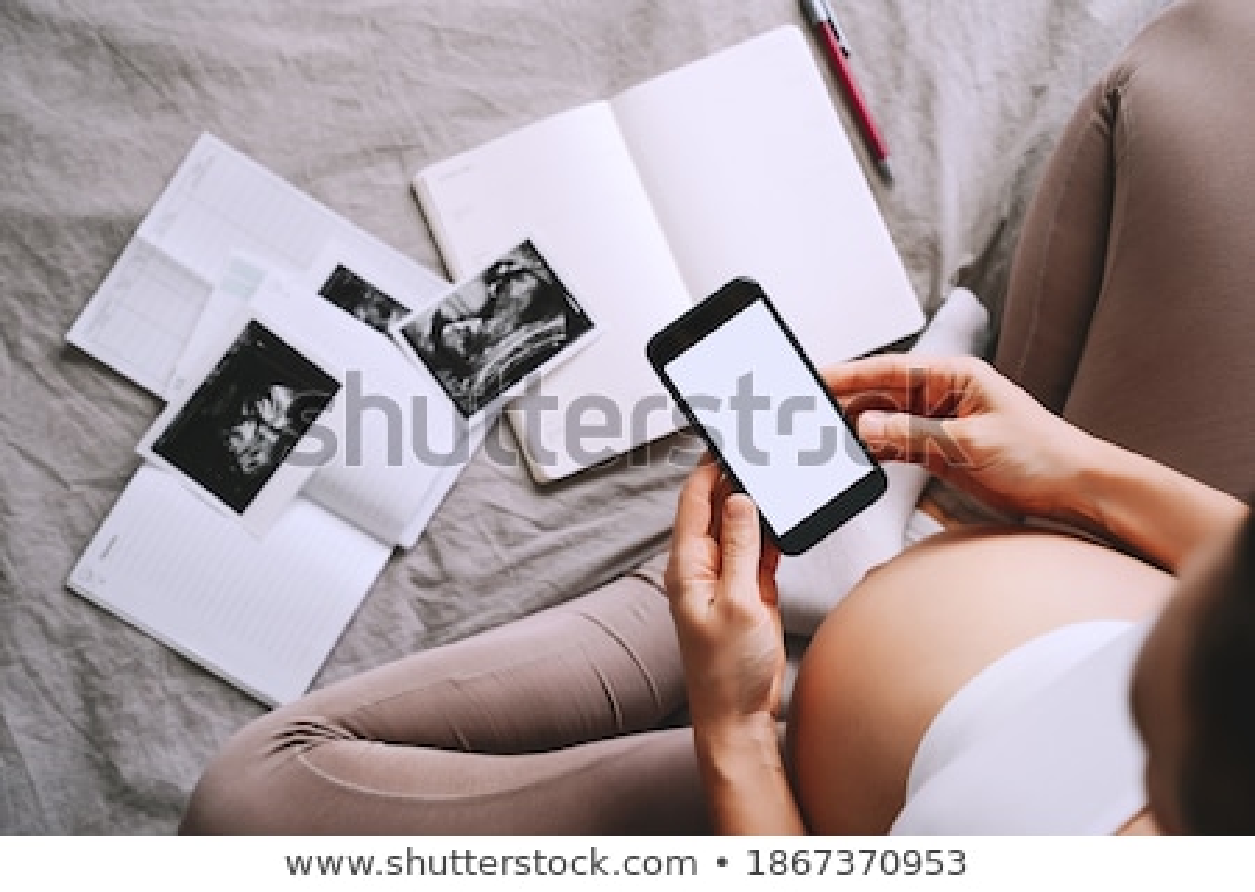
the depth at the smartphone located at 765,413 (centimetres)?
It's roughly 92.3 cm from the lens.

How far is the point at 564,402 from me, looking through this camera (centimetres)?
Roughly 104.7 cm.

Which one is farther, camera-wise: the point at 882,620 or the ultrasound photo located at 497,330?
I think the ultrasound photo located at 497,330.

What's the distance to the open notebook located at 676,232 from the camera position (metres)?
About 1.057 m from the camera.

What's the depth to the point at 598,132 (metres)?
Looks like 1.053 m.

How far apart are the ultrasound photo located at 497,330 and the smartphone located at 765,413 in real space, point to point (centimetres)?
I'd say 19.8 cm.

